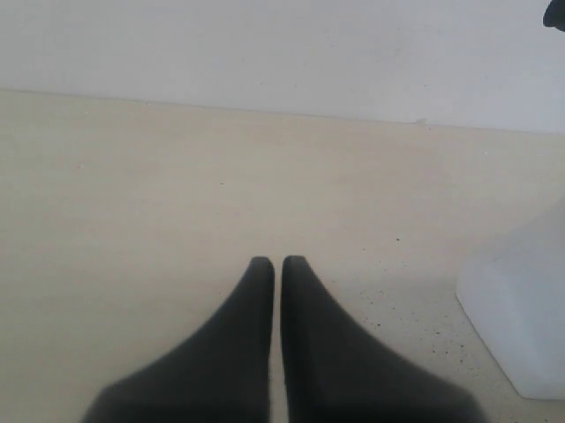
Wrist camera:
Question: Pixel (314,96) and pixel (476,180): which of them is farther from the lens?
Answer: Pixel (314,96) is the more distant one.

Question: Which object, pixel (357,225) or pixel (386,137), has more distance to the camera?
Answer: Pixel (386,137) lies farther out.

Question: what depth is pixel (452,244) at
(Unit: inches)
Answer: 18.0 inches.

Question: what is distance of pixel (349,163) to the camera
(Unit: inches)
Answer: 22.9 inches.

